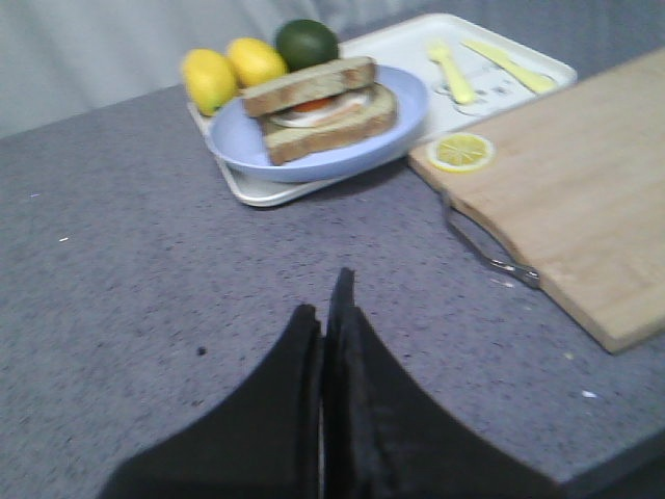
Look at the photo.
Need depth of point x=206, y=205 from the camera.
48.2 centimetres or so.
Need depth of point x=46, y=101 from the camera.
67.1 centimetres or so.
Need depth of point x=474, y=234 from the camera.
38.5 centimetres or so.
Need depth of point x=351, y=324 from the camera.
10.7 centimetres or so.
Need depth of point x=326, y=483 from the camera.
9.3 centimetres or so.
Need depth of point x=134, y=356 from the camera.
35.8 centimetres or so.
